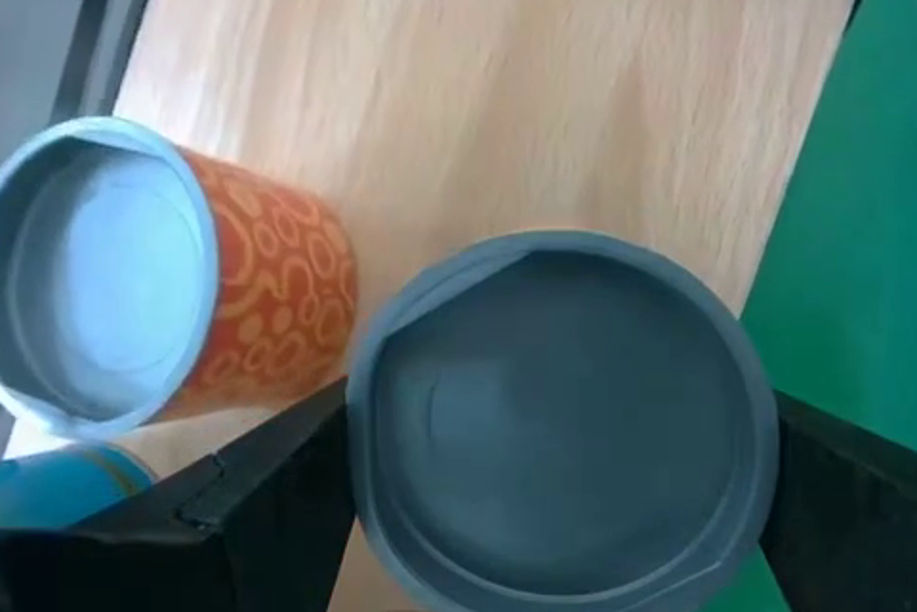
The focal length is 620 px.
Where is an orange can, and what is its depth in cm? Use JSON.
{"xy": [163, 290], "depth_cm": 11.9}
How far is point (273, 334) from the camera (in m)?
0.132
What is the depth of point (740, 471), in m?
0.089
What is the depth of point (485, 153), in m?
0.159
